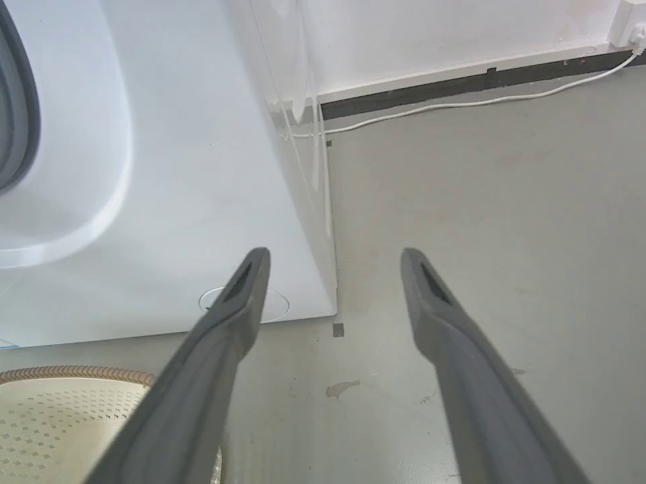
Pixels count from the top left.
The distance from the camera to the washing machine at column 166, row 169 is 274 mm.
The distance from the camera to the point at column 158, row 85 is 226 mm.
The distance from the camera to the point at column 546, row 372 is 412 mm.
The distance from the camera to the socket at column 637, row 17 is 660 mm.
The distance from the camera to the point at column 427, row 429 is 395 mm.
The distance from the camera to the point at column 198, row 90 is 229 mm.
